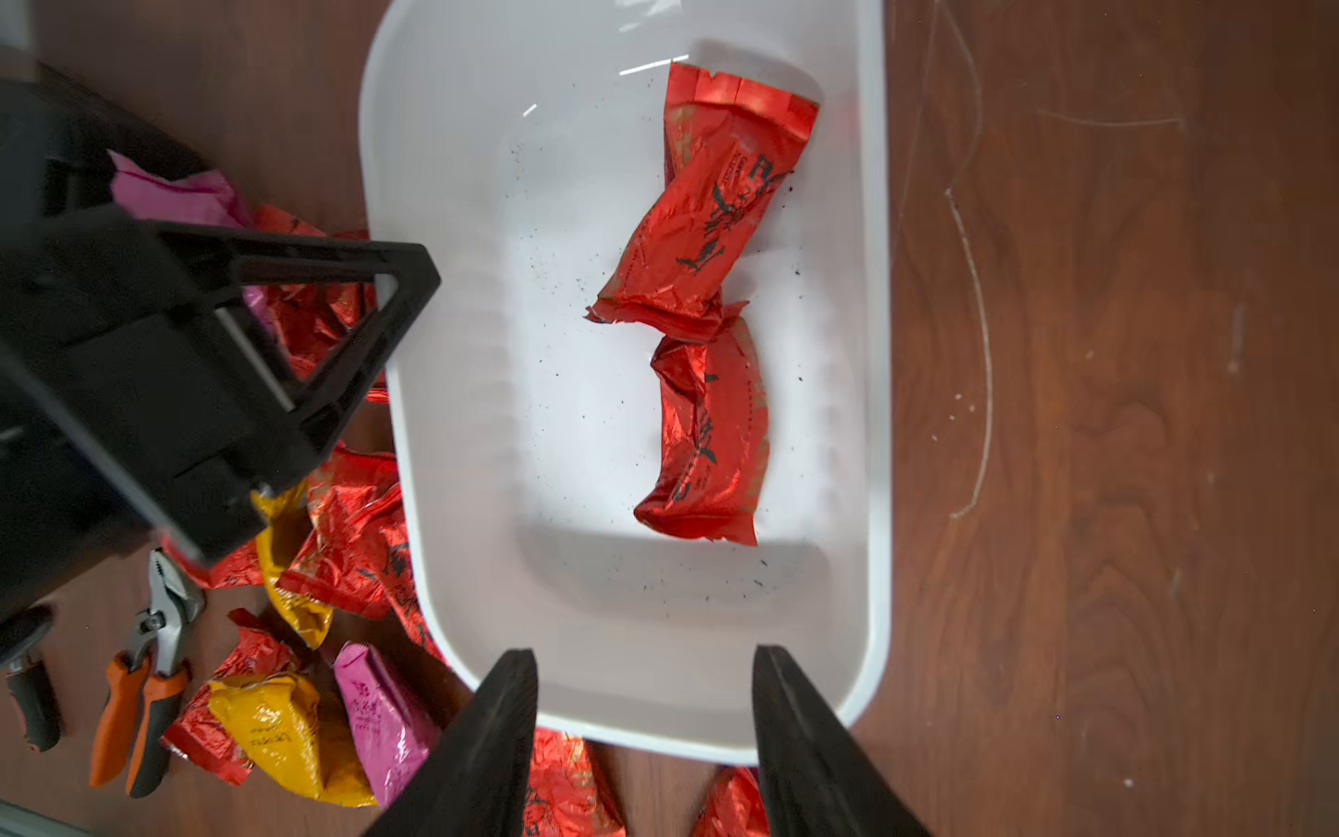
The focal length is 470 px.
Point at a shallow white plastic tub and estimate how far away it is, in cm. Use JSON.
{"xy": [513, 94], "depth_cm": 19.9}
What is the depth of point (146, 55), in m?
0.266
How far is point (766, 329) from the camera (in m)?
0.192
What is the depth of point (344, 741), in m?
0.265
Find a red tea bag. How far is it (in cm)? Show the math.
Location: (713, 399)
Edges: (694, 537), (718, 334)
Apparent size = sqrt((718 - 694)^2 + (537 - 334)^2) = 204 px
Actual size ≈ 7.5 cm
Depth = focal length * actual size / apparent size = 470 * 7.5 / 204 = 17.3 cm
